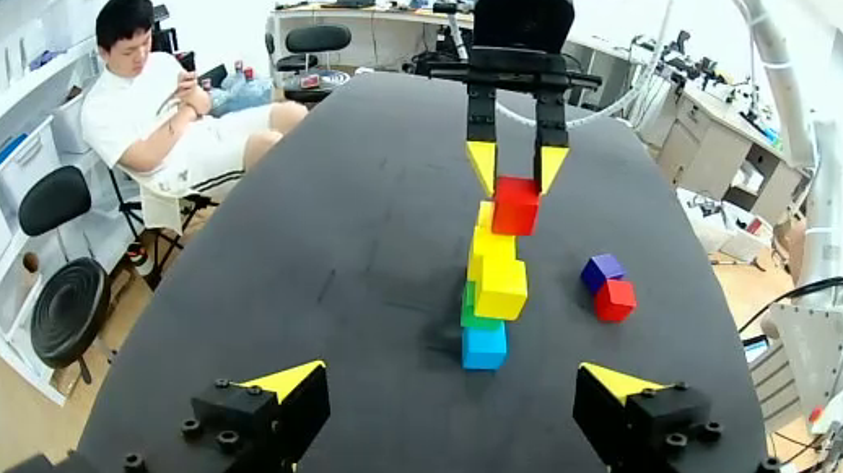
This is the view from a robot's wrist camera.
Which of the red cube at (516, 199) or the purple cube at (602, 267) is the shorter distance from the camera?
The red cube is nearer the lens.
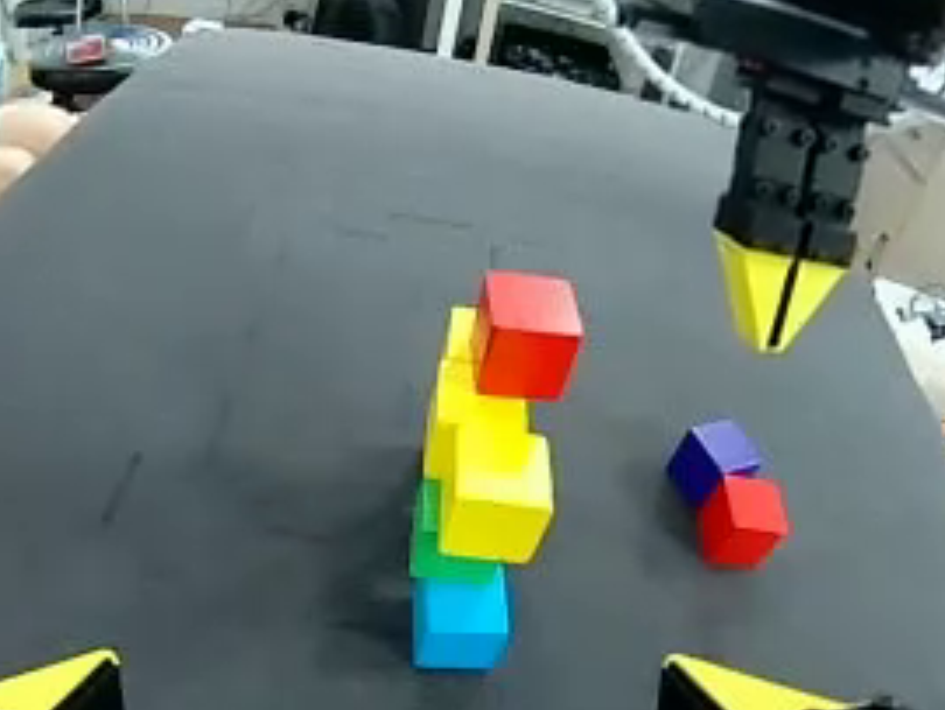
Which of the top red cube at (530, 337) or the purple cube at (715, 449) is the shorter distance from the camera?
The top red cube is nearer the lens.
